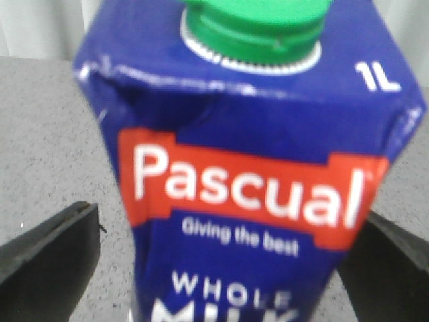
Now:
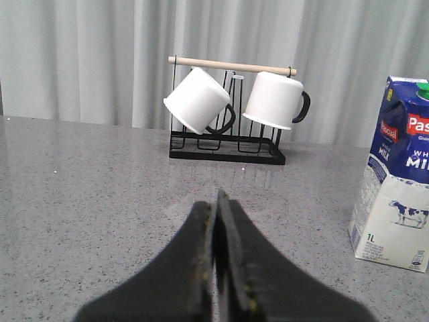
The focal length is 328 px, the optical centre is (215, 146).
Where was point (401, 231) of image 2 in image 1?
out of view
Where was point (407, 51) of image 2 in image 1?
out of view
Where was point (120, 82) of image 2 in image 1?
out of view
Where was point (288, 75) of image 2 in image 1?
out of view
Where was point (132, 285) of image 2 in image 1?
on the gripper
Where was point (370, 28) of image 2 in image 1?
out of view
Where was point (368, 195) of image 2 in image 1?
out of view
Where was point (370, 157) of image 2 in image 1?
out of view
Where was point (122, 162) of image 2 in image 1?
[55, 142]
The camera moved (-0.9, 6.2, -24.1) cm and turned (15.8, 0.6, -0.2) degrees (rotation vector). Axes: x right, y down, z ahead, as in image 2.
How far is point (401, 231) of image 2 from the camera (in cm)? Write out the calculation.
In image 1: out of view, so can't triangulate
Depth ≈ 35.3 cm
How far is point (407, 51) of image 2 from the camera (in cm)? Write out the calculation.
In image 1: out of view, so can't triangulate
Depth ≈ 74.7 cm
